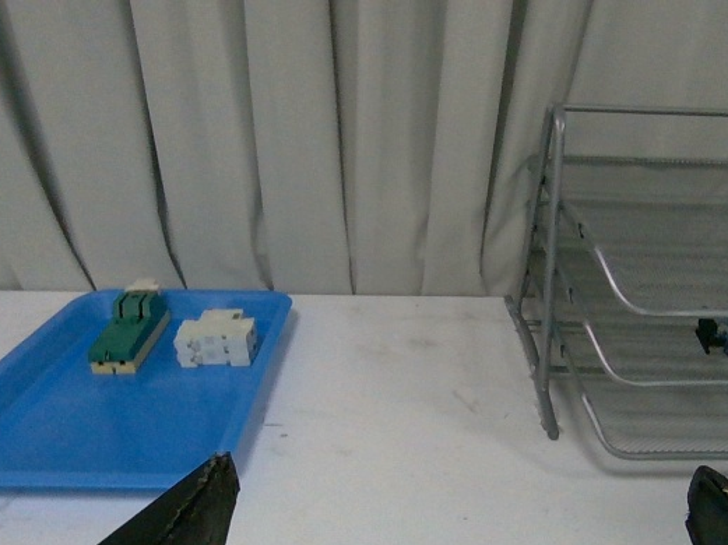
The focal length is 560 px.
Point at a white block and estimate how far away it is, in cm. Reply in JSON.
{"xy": [218, 340], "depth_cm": 59.1}
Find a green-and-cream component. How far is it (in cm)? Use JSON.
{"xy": [129, 331], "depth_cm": 61.1}
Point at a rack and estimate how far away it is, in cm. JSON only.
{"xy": [556, 280], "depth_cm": 52.6}
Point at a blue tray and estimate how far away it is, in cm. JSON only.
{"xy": [41, 421], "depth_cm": 52.3}
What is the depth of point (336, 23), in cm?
56.9
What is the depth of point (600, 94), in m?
0.595
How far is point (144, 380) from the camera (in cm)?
58.0
